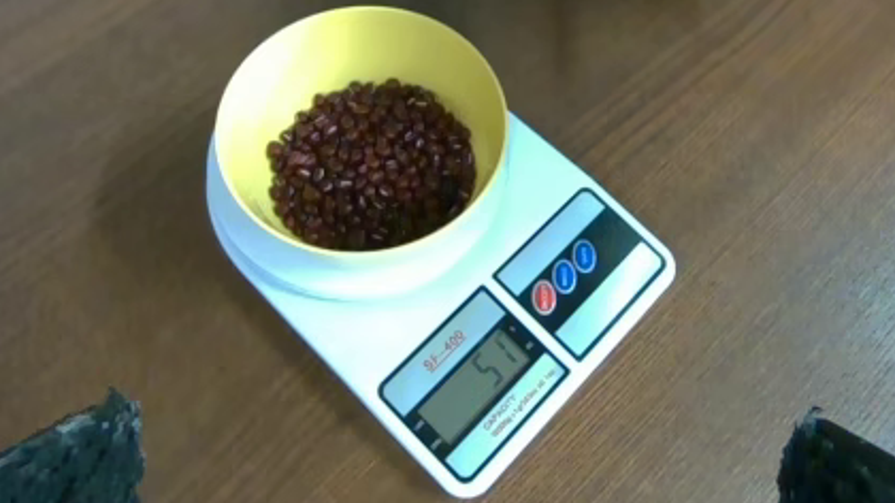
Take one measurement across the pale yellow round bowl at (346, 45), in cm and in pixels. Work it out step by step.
True size ≈ 12.0 cm
Opposite edges: (222, 173), (503, 96)
Size in pixels = √((503 - 222)² + (173 - 96)²) = 291 px
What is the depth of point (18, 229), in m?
0.351
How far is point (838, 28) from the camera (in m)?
0.423
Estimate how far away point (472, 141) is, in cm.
32.2
